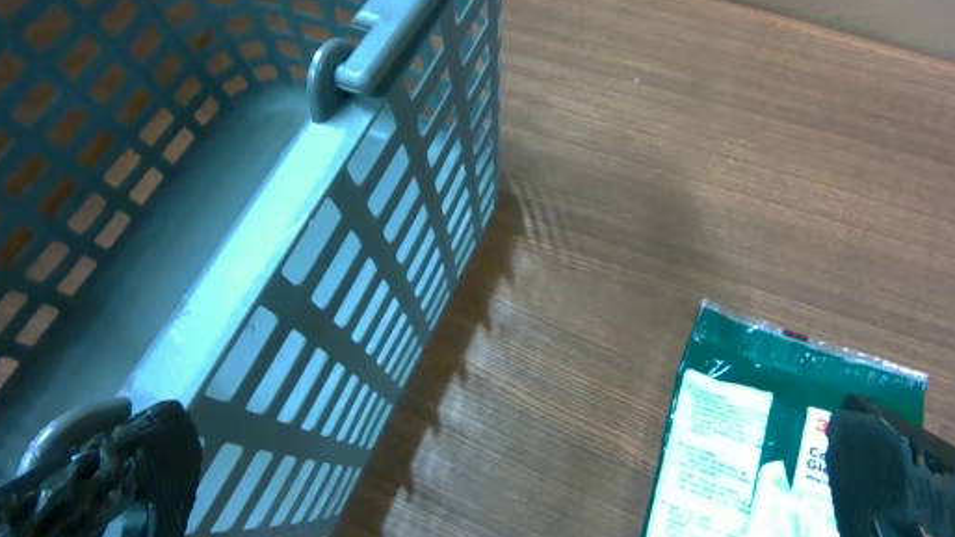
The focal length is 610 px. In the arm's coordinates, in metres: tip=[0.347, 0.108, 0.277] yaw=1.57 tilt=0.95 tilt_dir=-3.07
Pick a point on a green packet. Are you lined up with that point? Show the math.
Green packet: pixel (766, 379)
Spot straight below the gripper: (559, 514)
Error right in the picture ~ 0.125 m
Error up in the picture ~ 0.072 m
Picture right, in the arm's axes = (cos(yaw), sin(yaw)) = (cos(1.57), sin(1.57)) = (0.001, 1.000)
Picture up, in the arm's axes = (-sin(yaw), cos(yaw)) = (-1.000, 0.001)
Move = error right * picture right + error up * picture up = 0.125 * (0.001, 1.000) + 0.072 * (-1.000, 0.001) = (-0.072, 0.125) m
New position = tip + move = (0.347, 0.108) + (-0.072, 0.125) = (0.275, 0.233) m
Distance to move = sqrt((-0.072)**2 + 0.125**2) = 0.144 m
Lined up (within 0.02 m)? 0.144 >= 0.02, so no
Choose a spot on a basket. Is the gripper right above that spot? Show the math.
Basket: pixel (209, 64)
Spot straight below the gripper: (559, 514)
Error right in the picture ~ -0.246 m
Error up in the picture ~ 0.291 m
Picture right, in the arm's axes = (cos(yaw), sin(yaw)) = (cos(1.57), sin(1.57)) = (0.001, 1.000)
Picture up, in the arm's axes = (-sin(yaw), cos(yaw)) = (-1.000, 0.001)
Move = error right * picture right + error up * picture up = -0.246 * (0.001, 1.000) + 0.291 * (-1.000, 0.001) = (-0.291, -0.246) m
New position = tip + move = (0.347, 0.108) + (-0.291, -0.246) = (0.056, -0.138) m
Distance to move = sqrt((-0.291)**2 + (-0.246)**2) = 0.381 m
Lined up (within 0.02 m)? 0.381 >= 0.02, so no
